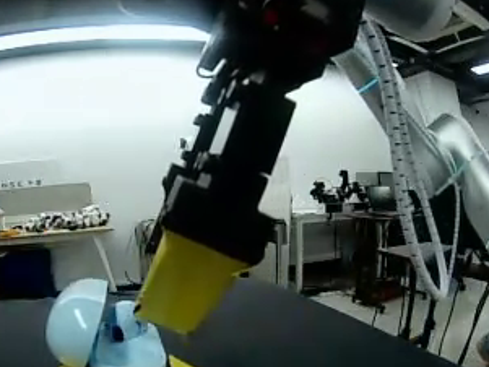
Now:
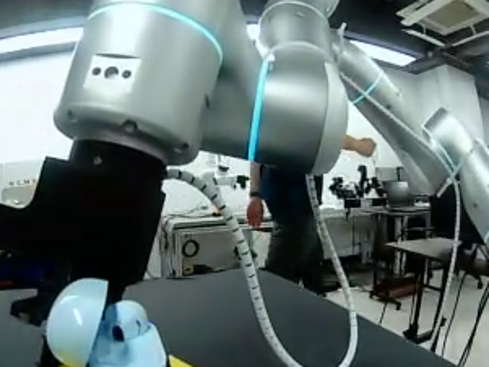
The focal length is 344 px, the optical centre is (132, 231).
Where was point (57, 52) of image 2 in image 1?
[46, 53]
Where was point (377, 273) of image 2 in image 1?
[359, 277]
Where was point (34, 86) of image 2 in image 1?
[17, 88]
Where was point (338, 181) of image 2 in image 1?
[320, 185]
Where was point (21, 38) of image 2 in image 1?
[3, 38]
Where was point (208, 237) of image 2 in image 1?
hidden
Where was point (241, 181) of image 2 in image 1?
hidden
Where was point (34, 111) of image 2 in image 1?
[14, 113]
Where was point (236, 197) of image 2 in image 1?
hidden
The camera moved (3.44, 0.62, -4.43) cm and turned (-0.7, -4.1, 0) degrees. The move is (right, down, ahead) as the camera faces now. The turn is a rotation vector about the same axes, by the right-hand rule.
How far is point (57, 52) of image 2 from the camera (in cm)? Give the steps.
Same point in image 1: (46, 53)
Lens distortion: too large to triangulate
Depth by eye ≈ 307.9 cm
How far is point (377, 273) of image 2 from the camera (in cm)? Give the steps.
Same point in image 1: (359, 277)
Lens distortion: too large to triangulate
Depth by eye ≈ 261.7 cm
